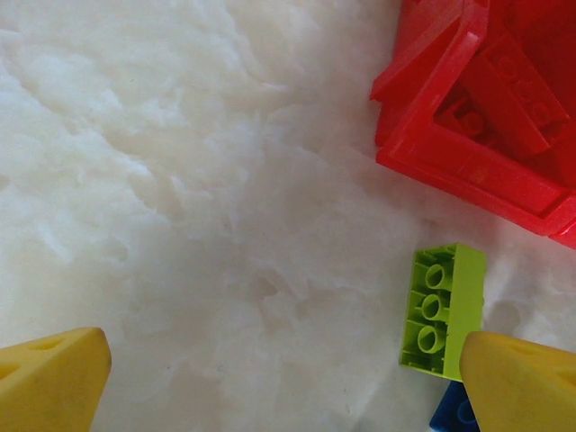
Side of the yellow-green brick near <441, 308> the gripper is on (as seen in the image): left
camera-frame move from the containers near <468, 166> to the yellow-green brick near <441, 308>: 1.4 centimetres left, 6.9 centimetres down and 0.2 centimetres back
